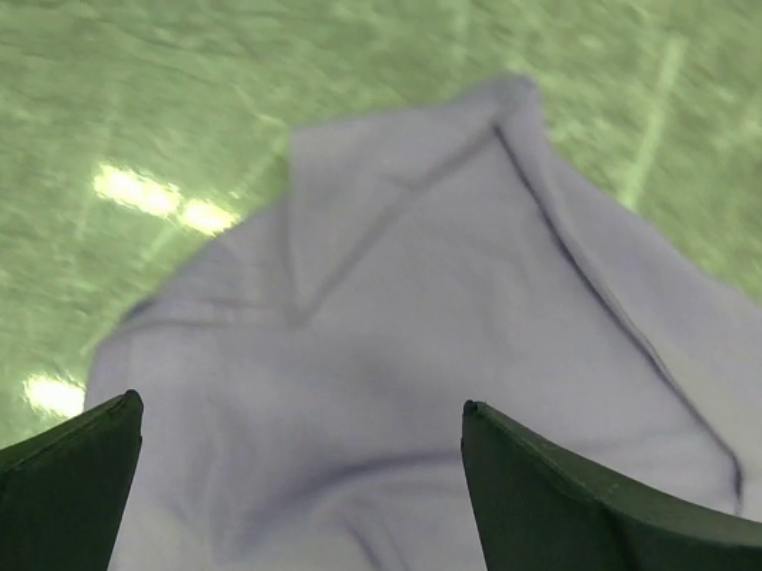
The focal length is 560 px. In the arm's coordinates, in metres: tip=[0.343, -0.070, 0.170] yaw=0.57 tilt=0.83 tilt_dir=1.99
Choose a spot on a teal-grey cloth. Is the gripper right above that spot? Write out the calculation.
Teal-grey cloth: pixel (435, 266)
Going straight down, the gripper lands at: (268, 358)
Error right in the picture ~ 0.093 m
Error up in the picture ~ 0.051 m
Picture right, in the arm's axes = (cos(yaw), sin(yaw)) = (cos(0.57), sin(0.57)) = (0.842, 0.540)
Picture up, in the arm's axes = (-sin(yaw), cos(yaw)) = (-0.540, 0.842)
Move = error right * picture right + error up * picture up = 0.093 * (0.842, 0.540) + 0.051 * (-0.540, 0.842) = (0.051, 0.093) m
Goal = tip + move = (0.343, -0.070) + (0.051, 0.093) = (0.394, 0.023) m
Length of the move = sqrt(0.051**2 + 0.093**2) = 0.106 m
Lined up (within 0.02 m)? 0.106 >= 0.02, so no
